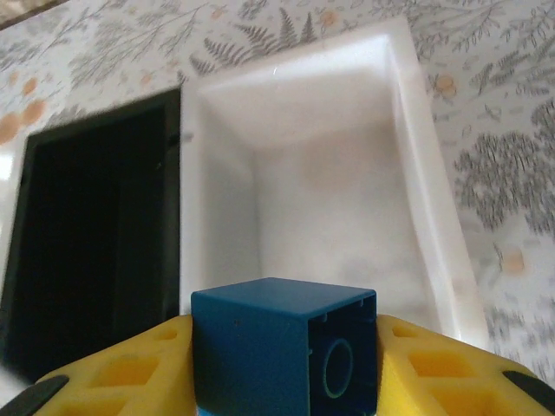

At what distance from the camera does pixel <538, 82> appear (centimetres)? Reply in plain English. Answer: Looks like 20.2 centimetres.
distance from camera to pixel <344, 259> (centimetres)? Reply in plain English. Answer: Approximately 21.0 centimetres.
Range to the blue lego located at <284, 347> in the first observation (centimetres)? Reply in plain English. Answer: About 7.1 centimetres from the camera.
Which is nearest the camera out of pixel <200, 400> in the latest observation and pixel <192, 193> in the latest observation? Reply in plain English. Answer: Pixel <200, 400> in the latest observation is nearer.
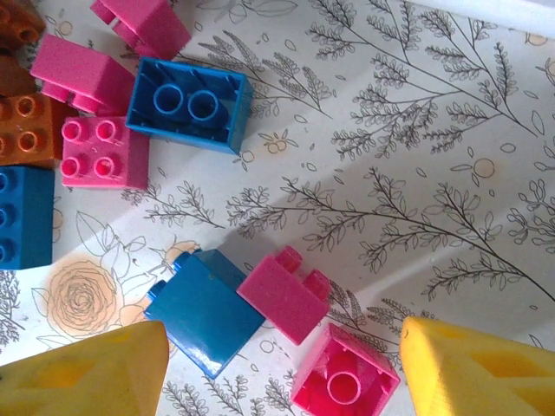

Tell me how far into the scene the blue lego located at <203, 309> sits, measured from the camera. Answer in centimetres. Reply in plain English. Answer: Roughly 13.1 centimetres.
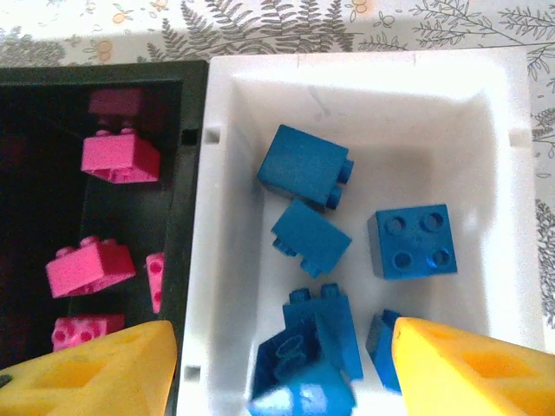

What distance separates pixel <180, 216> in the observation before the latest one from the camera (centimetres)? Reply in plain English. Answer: Roughly 16.5 centimetres from the viewpoint.
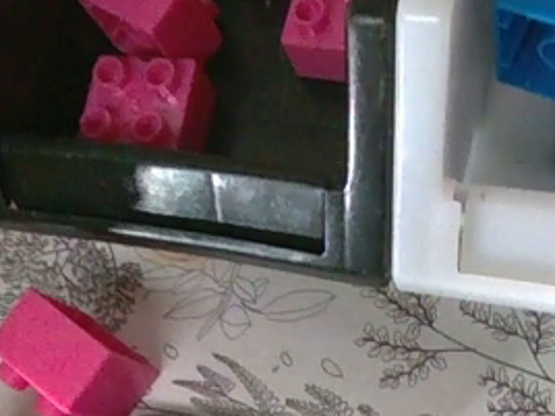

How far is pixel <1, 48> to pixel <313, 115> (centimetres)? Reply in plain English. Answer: About 8.7 centimetres apart.
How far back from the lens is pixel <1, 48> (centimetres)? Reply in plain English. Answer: Its depth is about 22.1 centimetres.
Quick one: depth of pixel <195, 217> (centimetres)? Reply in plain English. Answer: Close to 20.7 centimetres.
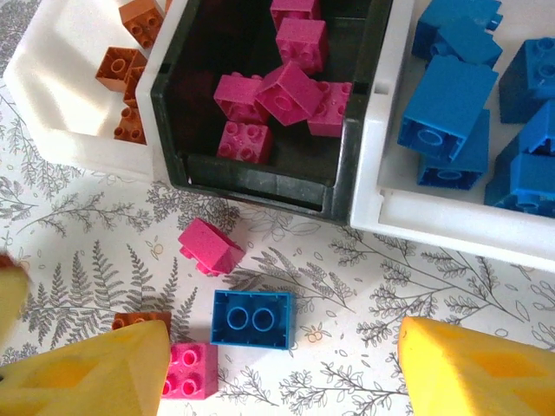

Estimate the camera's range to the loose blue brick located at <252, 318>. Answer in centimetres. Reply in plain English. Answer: About 20.3 centimetres.
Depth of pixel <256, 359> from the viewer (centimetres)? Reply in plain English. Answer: 21.4 centimetres or so.
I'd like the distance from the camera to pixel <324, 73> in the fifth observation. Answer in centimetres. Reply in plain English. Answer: Close to 25.6 centimetres.
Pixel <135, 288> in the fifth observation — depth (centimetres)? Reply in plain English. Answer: Roughly 24.8 centimetres from the viewpoint.
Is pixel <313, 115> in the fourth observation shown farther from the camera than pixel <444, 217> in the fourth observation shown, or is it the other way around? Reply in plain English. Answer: pixel <313, 115> in the fourth observation shown
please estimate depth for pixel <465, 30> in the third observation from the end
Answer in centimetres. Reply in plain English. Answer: It's 20.6 centimetres away.
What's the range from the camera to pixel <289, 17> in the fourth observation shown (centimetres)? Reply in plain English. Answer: It's about 23.5 centimetres away.
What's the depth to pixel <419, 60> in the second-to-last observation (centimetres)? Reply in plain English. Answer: The camera is 16.0 centimetres from pixel <419, 60> in the second-to-last observation.
